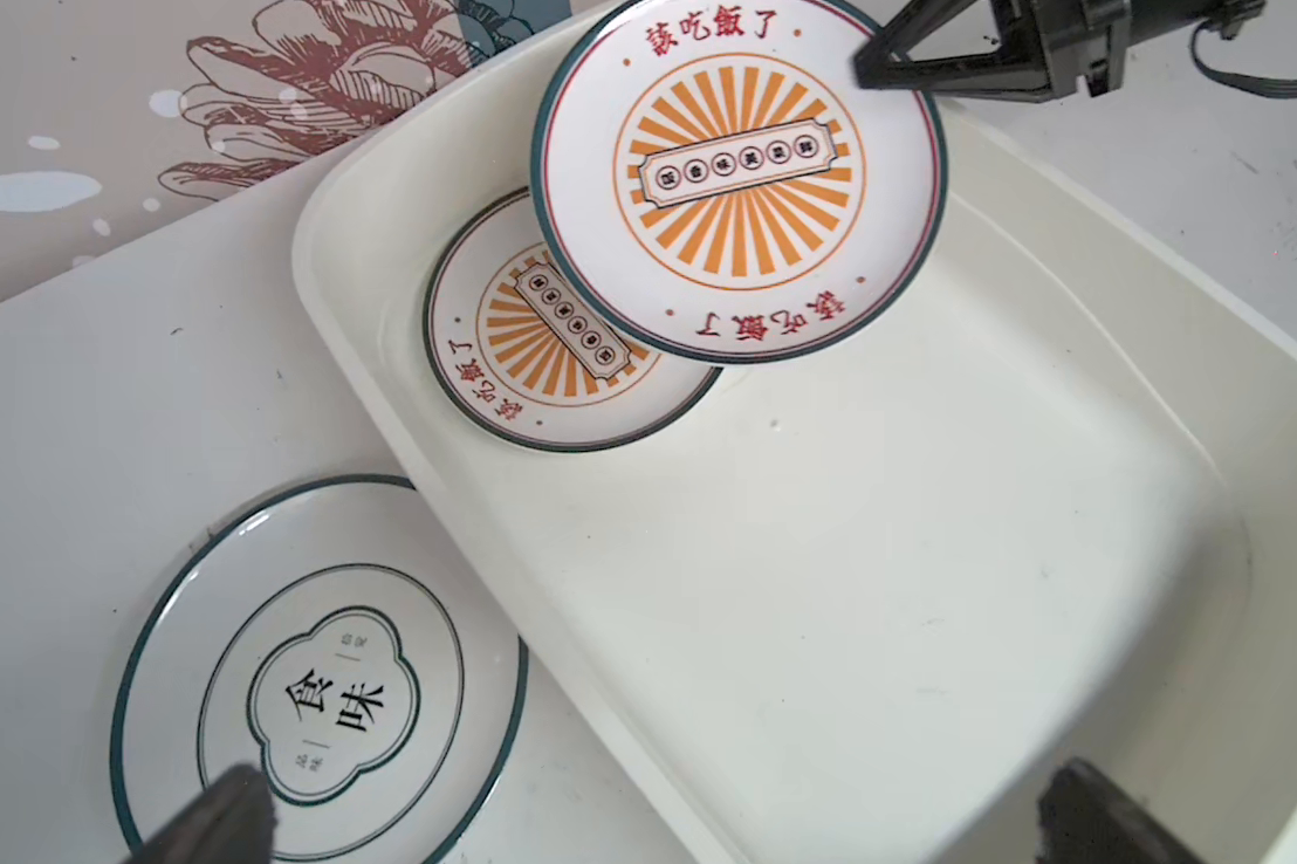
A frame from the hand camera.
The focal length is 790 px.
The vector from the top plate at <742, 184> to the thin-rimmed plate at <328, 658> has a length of 28 cm.
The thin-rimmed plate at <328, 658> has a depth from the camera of 37 cm.
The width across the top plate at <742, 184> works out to 16 cm.
